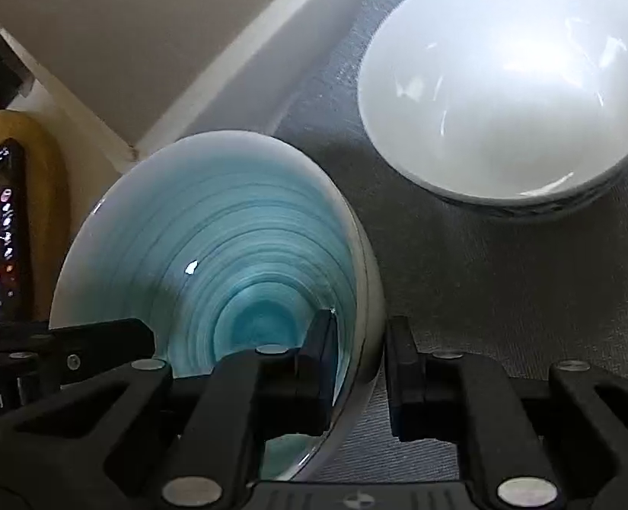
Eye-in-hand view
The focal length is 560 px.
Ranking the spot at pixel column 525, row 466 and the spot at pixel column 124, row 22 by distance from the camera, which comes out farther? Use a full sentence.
Of the spot at pixel column 525, row 466 and the spot at pixel column 124, row 22, the more remote from the camera is the spot at pixel column 124, row 22.

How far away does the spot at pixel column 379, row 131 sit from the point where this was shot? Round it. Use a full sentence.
From the viewpoint of this photo, the spot at pixel column 379, row 131 is 20 centimetres away.

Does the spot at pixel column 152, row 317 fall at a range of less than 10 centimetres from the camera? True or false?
False

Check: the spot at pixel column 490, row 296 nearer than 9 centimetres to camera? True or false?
False

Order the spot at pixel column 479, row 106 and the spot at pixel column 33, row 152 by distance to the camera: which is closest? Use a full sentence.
Between the spot at pixel column 479, row 106 and the spot at pixel column 33, row 152, the lens is nearest to the spot at pixel column 479, row 106.

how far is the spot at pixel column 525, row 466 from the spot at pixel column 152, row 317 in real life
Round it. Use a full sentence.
The actual distance between the spot at pixel column 152, row 317 and the spot at pixel column 525, row 466 is close to 15 centimetres.

